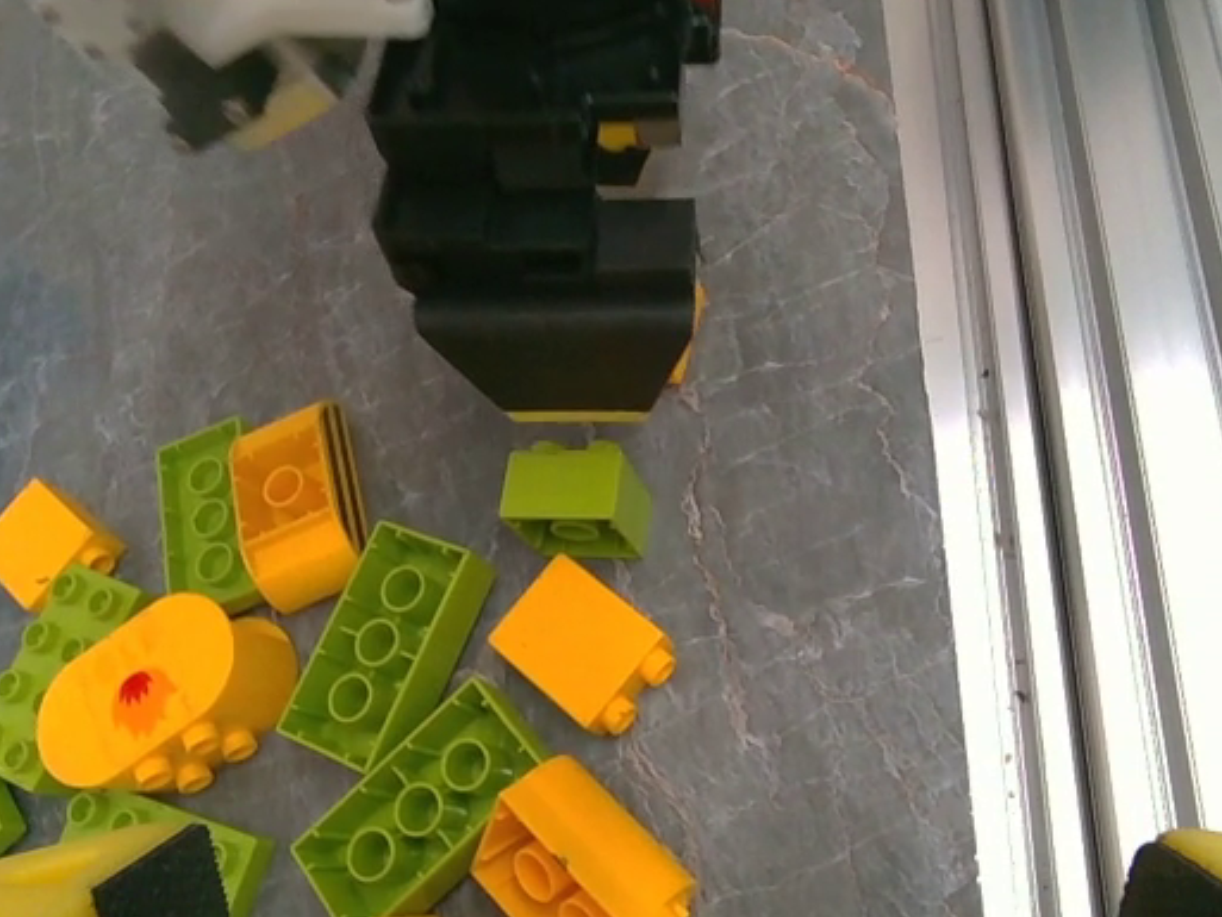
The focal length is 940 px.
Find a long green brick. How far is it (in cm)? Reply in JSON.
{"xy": [86, 606], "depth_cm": 28.0}
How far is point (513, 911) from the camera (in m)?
0.222
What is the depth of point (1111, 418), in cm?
24.9
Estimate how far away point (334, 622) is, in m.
0.256
